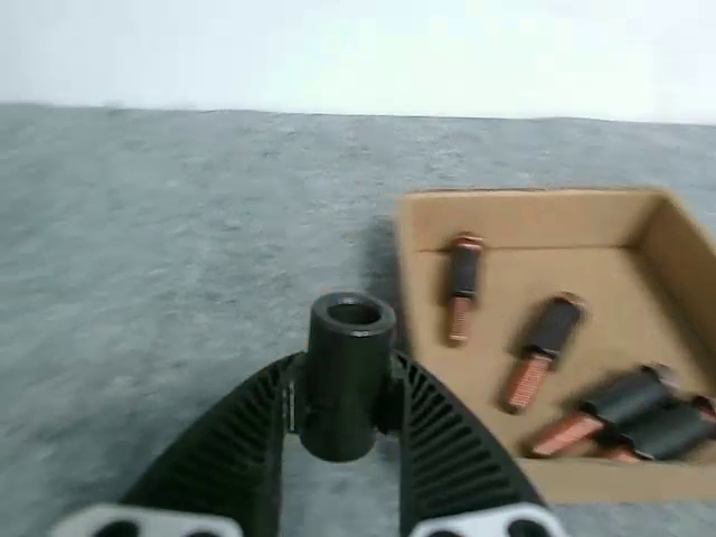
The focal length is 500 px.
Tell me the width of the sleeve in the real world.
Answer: 2 centimetres.
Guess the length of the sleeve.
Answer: 4 centimetres.
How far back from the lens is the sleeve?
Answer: 11 centimetres.
